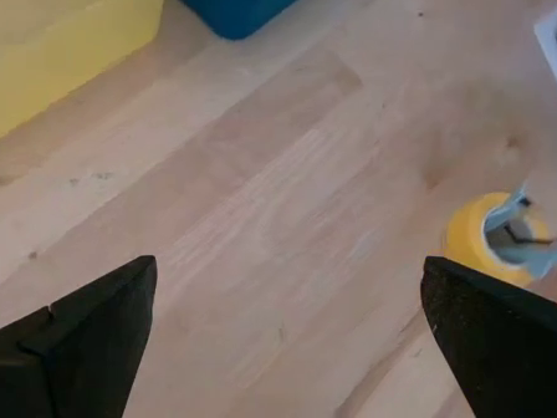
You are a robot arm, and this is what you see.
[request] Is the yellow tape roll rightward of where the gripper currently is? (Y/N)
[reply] Y.
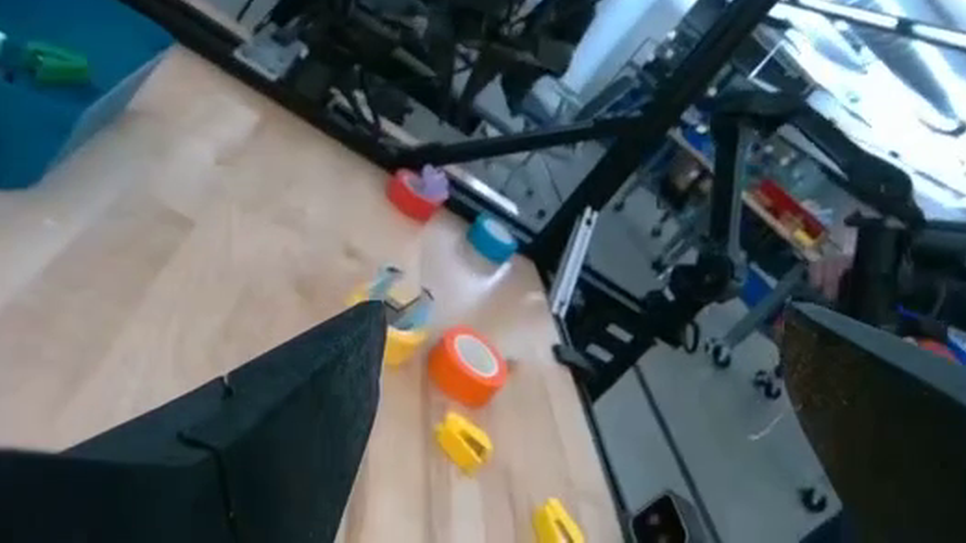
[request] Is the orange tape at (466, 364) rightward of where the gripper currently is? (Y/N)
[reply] N.
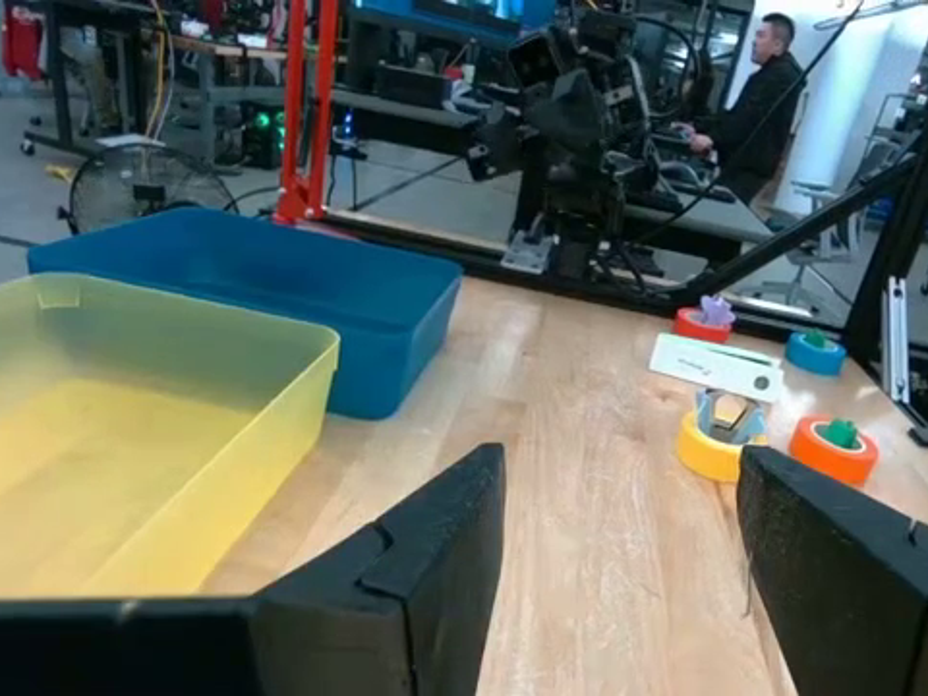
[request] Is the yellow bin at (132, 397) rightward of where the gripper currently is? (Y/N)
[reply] N.
